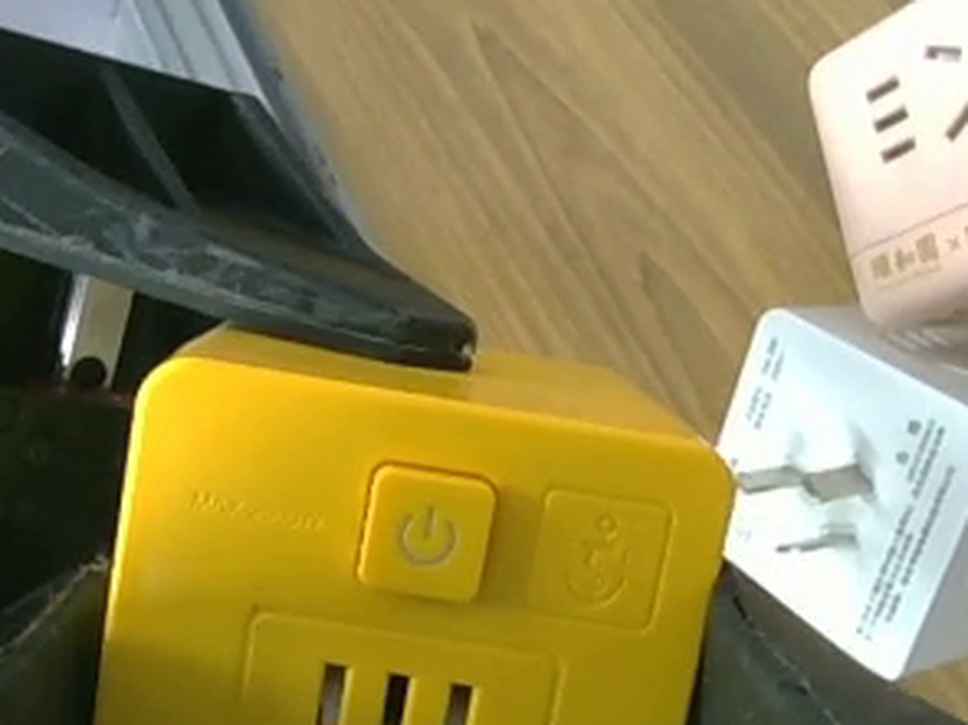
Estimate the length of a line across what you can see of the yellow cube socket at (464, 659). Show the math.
Real span ≈ 5.8 cm
Endpoints: (110, 607), (688, 692)
Span in the image = √((688 - 110)² + (692 - 607)²) = 584 px
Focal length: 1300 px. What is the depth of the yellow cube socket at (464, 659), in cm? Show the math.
Depth = focal length × real span / span in the image = 1300 × 5.8 / 584 = 12.9 cm
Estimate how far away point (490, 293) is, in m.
0.463
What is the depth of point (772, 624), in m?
0.118
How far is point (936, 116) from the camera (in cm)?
24.1
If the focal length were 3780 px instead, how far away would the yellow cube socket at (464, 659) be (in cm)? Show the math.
Depth = focal length × real span / span in the image = 3780 × 5.8 / 584 = 37.5 cm
